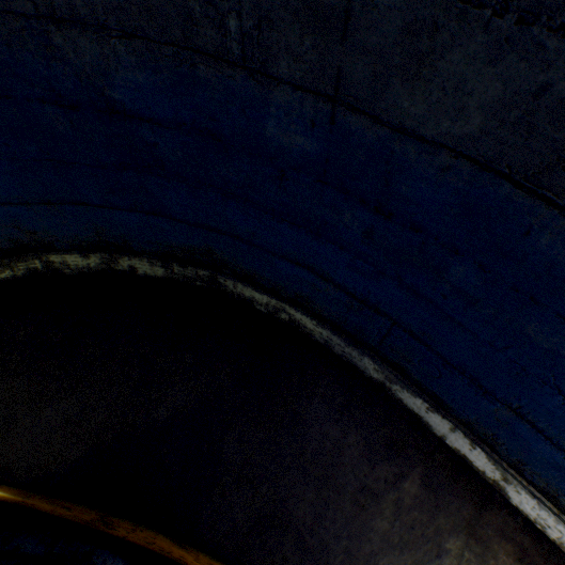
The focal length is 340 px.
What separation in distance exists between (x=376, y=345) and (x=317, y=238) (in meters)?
0.82

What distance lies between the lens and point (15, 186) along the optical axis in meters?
2.11

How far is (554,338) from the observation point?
1.16 meters

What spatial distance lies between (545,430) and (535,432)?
6 centimetres

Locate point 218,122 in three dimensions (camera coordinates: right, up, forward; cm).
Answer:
(-27, 68, 151)

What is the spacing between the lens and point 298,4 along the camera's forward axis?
102cm

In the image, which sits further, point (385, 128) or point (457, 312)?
point (457, 312)

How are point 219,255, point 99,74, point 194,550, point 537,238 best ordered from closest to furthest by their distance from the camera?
point 537,238 → point 99,74 → point 194,550 → point 219,255

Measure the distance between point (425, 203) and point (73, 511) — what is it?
2226 millimetres

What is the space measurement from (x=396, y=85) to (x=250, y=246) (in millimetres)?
1267

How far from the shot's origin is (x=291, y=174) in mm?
1518

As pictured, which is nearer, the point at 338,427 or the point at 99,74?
the point at 99,74

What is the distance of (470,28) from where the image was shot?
32.2 inches

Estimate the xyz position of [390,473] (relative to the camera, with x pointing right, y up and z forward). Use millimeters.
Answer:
(641, -1129, 1933)

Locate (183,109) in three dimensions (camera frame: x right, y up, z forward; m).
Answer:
(-0.42, 0.74, 1.53)

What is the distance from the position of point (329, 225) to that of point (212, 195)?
0.70 meters

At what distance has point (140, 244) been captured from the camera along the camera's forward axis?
2.50 metres

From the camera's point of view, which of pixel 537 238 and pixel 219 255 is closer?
pixel 537 238

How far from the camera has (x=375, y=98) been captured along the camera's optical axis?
3.54 ft

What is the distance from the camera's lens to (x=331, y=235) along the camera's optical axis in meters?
1.65

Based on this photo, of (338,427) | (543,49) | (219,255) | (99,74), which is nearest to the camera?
(543,49)

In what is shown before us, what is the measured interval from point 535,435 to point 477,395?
28 centimetres

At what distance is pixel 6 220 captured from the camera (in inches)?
91.3
